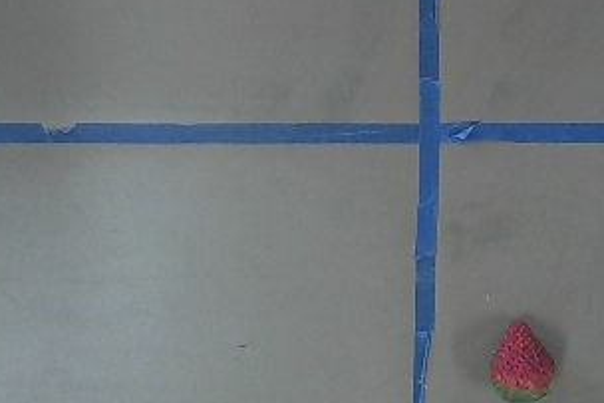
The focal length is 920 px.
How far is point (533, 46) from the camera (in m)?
0.446
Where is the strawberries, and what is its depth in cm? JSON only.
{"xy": [523, 362], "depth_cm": 44.6}
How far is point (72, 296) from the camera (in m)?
0.464
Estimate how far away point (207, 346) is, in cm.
46.9
